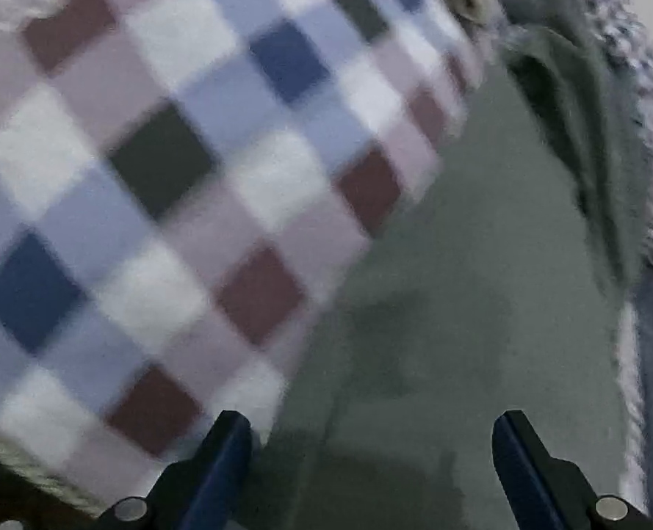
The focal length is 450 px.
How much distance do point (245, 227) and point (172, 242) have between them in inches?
0.91

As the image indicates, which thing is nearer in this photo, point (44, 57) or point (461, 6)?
point (44, 57)

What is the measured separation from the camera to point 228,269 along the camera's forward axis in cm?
13.1

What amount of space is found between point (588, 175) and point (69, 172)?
41.6 cm

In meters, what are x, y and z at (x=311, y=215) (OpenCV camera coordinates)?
(-0.005, -0.016, 0.145)

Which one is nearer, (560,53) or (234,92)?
(234,92)

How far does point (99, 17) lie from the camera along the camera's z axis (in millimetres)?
101

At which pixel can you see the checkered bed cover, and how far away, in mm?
(121,175), 113 mm

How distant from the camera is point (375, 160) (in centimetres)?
15.8

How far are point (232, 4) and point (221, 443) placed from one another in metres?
0.125

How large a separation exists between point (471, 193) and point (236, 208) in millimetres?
115

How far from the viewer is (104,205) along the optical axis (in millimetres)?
110

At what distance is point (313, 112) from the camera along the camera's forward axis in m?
0.142

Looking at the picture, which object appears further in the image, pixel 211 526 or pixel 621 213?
pixel 621 213

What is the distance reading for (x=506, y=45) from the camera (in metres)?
0.315

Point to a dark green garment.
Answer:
(452, 322)

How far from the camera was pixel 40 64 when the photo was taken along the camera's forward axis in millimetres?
96

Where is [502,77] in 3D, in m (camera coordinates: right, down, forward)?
(0.115, -0.129, 0.270)

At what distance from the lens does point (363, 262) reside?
15.7 cm
